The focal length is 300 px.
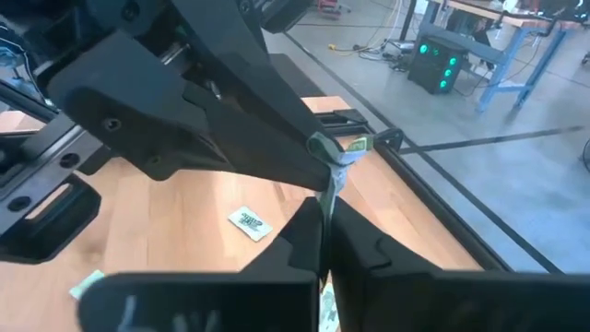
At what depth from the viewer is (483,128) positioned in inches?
112.88

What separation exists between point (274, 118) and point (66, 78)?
6.2 centimetres

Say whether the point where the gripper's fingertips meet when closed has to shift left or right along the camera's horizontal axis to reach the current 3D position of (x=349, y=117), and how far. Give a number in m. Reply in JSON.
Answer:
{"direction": "right", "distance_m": 0.117}

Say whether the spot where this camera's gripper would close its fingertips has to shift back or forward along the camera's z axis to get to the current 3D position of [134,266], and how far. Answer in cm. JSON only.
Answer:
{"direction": "forward", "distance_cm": 25.4}

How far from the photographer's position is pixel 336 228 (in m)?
0.082

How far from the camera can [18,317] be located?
30.4 centimetres

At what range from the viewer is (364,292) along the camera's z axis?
0.063 metres

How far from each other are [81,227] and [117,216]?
0.339 m

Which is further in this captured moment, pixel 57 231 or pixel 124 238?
pixel 124 238

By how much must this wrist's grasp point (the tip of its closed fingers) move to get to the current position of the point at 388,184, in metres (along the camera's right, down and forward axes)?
(0.160, 0.015, 0.434)

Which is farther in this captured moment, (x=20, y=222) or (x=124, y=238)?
(x=124, y=238)

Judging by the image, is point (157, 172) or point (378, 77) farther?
point (378, 77)

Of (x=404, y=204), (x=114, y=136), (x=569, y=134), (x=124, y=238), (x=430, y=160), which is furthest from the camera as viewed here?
(x=569, y=134)

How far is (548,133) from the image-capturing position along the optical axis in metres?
2.930

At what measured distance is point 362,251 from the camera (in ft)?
0.215

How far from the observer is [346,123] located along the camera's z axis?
0.685 m

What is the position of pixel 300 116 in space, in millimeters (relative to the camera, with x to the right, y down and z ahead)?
(2, -15, 92)

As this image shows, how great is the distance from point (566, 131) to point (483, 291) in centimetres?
404.3

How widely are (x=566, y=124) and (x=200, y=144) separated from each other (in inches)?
164.48

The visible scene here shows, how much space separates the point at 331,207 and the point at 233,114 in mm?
42

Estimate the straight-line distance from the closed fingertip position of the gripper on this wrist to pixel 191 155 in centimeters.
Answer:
5.7

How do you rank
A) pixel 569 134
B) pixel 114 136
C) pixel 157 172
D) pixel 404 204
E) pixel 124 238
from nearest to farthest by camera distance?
pixel 114 136 → pixel 157 172 → pixel 124 238 → pixel 404 204 → pixel 569 134

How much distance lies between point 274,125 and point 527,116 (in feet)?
13.138

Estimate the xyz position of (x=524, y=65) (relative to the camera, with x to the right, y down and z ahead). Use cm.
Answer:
(252.9, -110.8, 326.1)

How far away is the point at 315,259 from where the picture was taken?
0.062 m

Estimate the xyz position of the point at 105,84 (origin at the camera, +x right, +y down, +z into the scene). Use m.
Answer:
(-0.058, -0.025, 0.090)

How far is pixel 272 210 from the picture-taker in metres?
0.462
